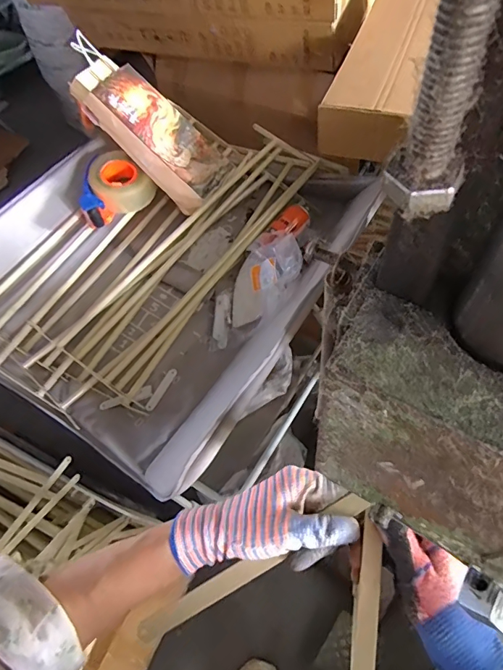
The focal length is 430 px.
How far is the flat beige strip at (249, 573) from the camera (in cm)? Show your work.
Edges: (140, 638), (360, 498)
Real span ≈ 21.4 cm
Span in pixels = sqrt((360 - 140)^2 + (638 - 498)^2) = 261 px
Distance from the camera = focal length * real span / span in pixels = 430 * 21.4 / 261 = 35.3 cm
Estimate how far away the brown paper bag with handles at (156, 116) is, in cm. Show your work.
Edges: (70, 45), (213, 187)
Real span ≈ 41.9 cm
Span in pixels = sqrt((213 - 70)^2 + (187 - 45)^2) = 202 px
Distance from the camera = focal length * real span / span in pixels = 430 * 41.9 / 202 = 89.2 cm
